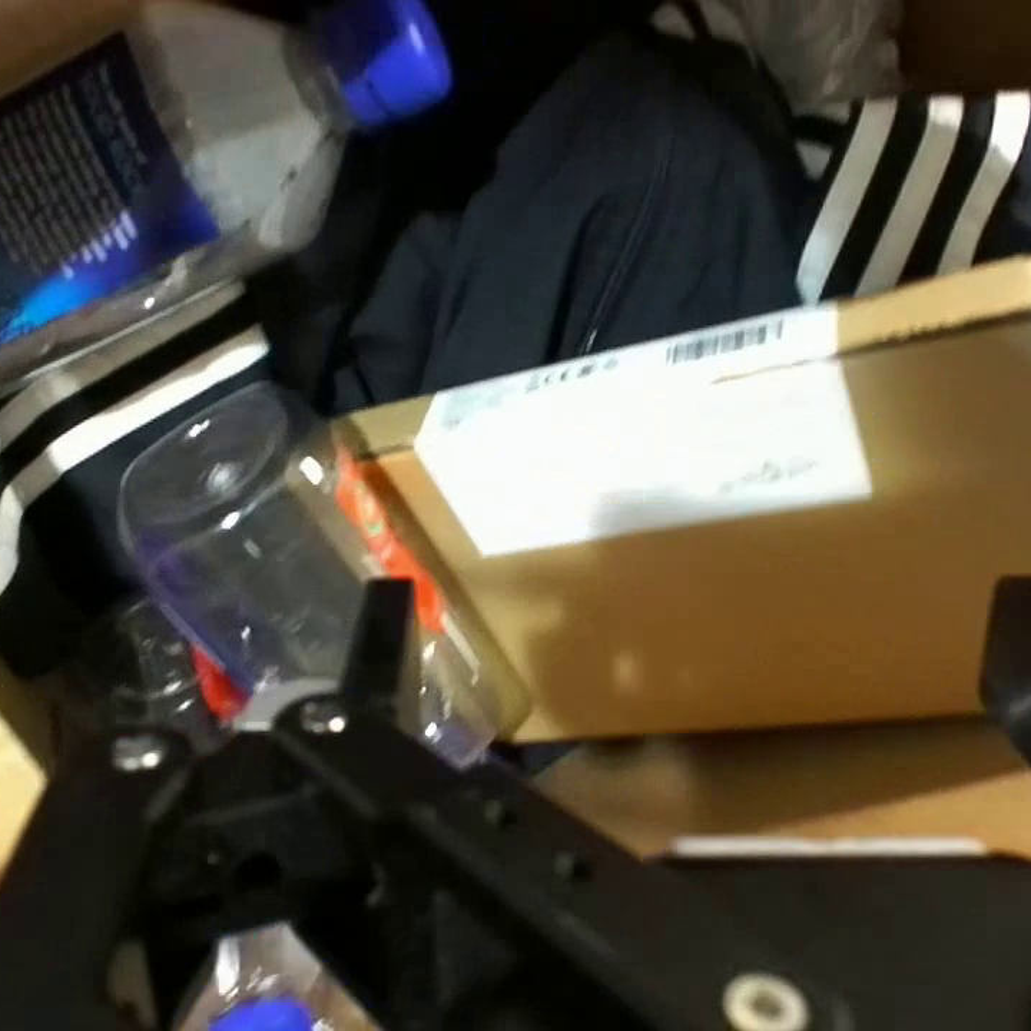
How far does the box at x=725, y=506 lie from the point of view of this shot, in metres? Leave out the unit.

0.308

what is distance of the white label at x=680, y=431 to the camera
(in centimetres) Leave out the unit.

29.2

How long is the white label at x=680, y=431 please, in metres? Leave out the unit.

0.124

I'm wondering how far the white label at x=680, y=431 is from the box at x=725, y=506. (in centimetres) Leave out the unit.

3.0

